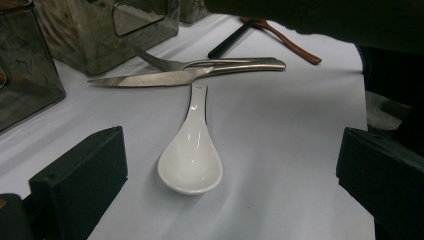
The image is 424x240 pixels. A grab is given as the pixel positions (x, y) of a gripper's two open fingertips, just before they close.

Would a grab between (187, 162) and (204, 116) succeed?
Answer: No

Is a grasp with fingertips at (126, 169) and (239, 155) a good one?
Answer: Yes

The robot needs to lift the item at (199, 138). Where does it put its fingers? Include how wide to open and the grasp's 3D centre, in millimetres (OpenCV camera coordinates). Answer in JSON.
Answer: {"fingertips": [[166, 129], [227, 144]], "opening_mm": 52, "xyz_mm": [-13, 14, 180]}

